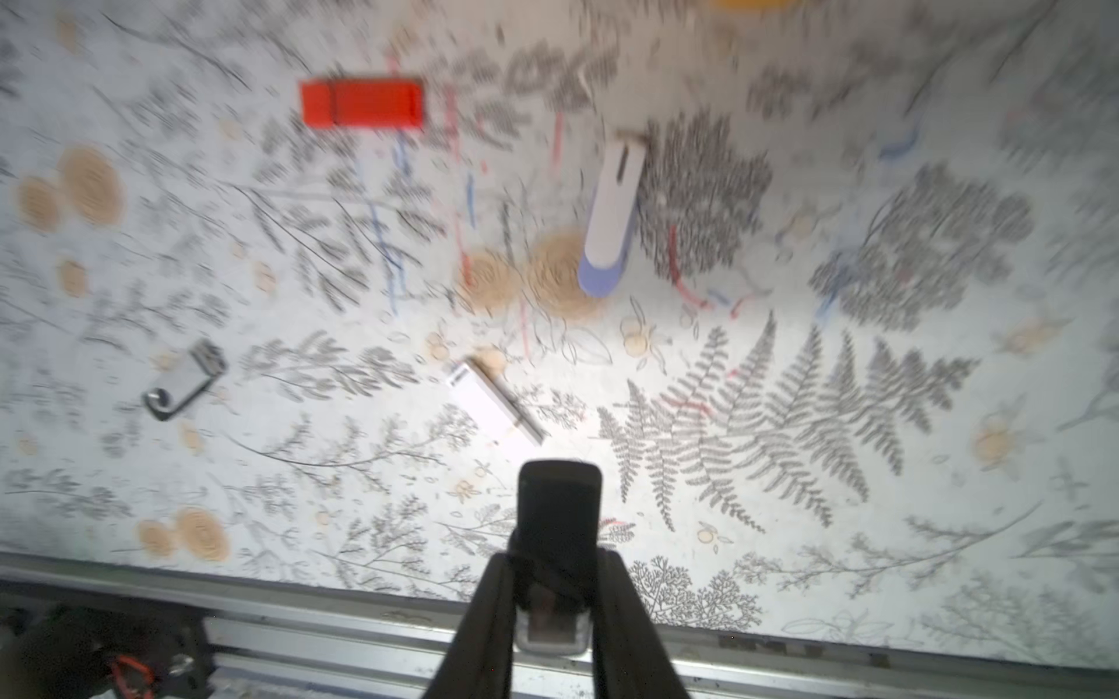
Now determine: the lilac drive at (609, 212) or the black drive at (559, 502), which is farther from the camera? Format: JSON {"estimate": "lilac drive"}
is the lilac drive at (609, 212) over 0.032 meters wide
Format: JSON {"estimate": false}
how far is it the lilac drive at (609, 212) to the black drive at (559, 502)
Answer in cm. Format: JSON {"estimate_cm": 11.6}
